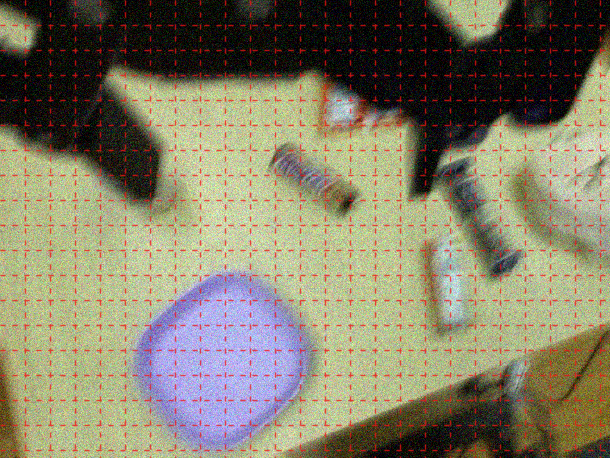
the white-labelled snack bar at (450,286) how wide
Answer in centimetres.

4.1 cm

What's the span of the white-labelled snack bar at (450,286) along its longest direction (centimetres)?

11.9 cm

